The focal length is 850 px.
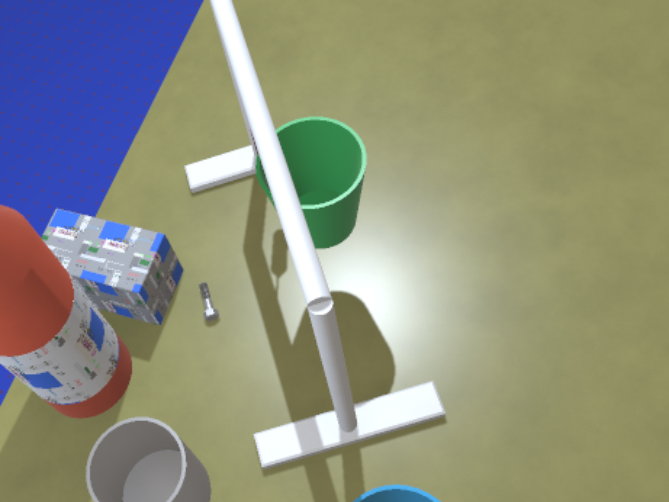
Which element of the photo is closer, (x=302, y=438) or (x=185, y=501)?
(x=185, y=501)

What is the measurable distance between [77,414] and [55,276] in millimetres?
191

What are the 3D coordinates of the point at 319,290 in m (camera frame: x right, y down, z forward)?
(-0.009, 0.024, 0.502)

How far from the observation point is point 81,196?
74.22 inches

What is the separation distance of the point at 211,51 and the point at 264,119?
1.359 ft

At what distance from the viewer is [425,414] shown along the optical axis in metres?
0.72

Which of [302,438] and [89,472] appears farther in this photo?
[302,438]

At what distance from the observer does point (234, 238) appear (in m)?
0.83

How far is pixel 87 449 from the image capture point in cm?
73.7

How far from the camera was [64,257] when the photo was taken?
0.75m

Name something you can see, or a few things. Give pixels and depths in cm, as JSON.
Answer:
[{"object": "mug", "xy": [142, 483], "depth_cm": 71.4}]

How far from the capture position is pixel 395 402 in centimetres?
72.4

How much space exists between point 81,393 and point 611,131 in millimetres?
554

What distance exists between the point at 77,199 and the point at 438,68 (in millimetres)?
1202

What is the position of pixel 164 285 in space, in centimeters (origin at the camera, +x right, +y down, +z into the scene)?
(-15.8, 3.2, 77.7)

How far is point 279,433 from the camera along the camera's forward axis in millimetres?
719

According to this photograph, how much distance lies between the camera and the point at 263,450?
0.71m
